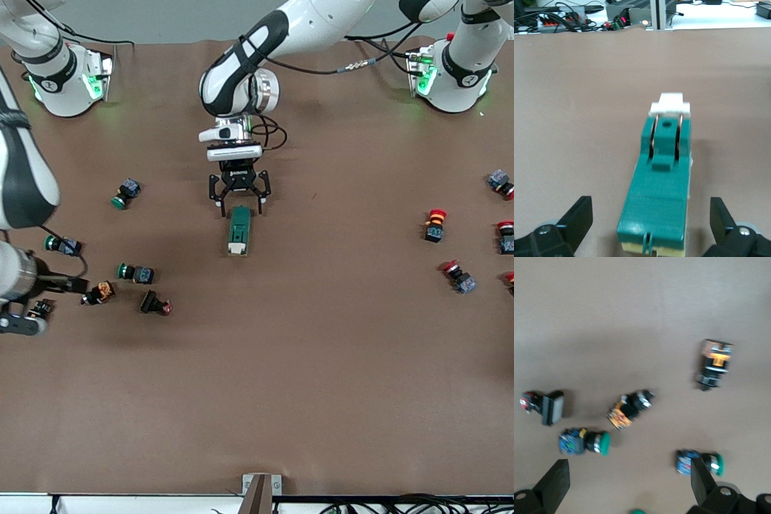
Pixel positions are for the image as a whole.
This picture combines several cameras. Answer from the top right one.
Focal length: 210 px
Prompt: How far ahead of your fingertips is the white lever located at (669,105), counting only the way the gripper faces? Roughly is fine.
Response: approx. 5cm

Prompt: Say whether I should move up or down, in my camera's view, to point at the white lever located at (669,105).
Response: up

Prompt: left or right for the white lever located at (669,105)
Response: right

